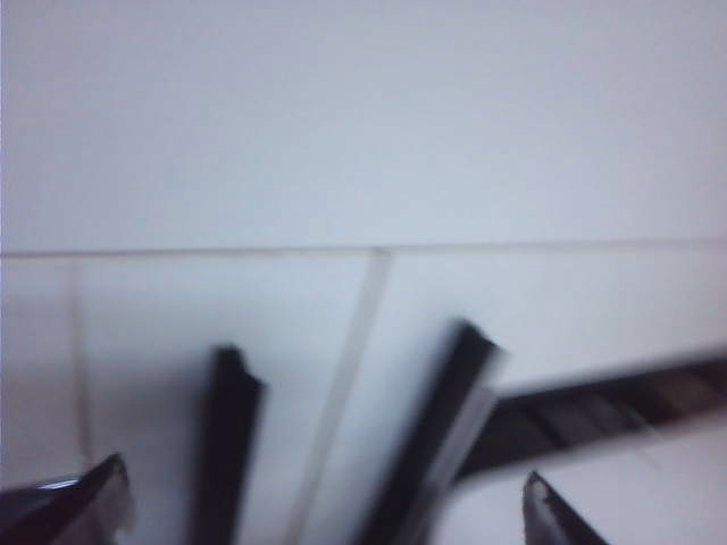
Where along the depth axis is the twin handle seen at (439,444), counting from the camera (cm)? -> 17.4 centimeters
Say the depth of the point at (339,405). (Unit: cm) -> 16.4 centimeters
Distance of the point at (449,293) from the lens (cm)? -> 15.4 centimeters
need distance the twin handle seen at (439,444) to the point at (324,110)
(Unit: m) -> 0.119 meters
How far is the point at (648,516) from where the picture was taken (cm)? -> 23.0 centimeters
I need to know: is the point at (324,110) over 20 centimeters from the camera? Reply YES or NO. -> NO
